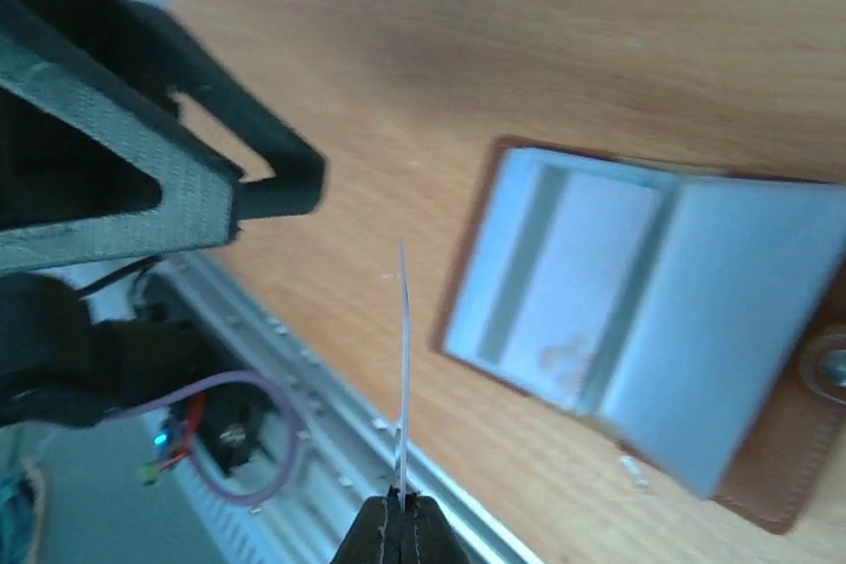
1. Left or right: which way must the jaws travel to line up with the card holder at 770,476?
right
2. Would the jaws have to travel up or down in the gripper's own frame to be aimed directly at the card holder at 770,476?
down
